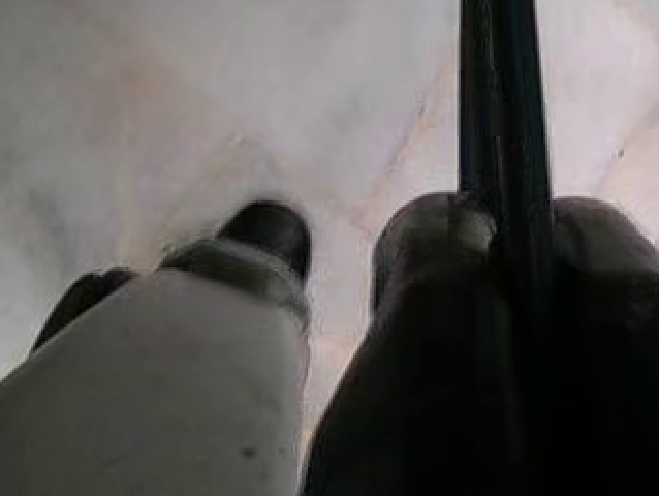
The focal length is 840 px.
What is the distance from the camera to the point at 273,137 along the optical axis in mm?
605

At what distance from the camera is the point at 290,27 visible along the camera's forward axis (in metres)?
0.59

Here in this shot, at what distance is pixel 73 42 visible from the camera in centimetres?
59.4

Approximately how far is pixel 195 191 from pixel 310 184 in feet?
0.27

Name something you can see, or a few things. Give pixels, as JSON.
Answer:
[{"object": "thin dark rod", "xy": [492, 19]}]

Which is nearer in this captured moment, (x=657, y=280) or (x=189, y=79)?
(x=657, y=280)

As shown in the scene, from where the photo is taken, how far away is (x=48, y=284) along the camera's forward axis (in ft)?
2.01

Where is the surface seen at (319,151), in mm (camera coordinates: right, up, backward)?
(-7, 71, -606)

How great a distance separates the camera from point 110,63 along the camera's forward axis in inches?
23.48

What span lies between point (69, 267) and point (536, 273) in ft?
1.89

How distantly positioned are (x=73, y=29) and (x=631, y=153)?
418mm

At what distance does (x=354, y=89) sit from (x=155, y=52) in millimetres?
144

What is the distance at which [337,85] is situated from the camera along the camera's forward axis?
0.60 meters

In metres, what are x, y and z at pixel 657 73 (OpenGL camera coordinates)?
(0.249, 0.133, -0.606)

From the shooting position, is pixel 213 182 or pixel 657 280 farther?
pixel 213 182

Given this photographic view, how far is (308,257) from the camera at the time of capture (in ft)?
1.99

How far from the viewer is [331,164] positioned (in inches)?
23.91
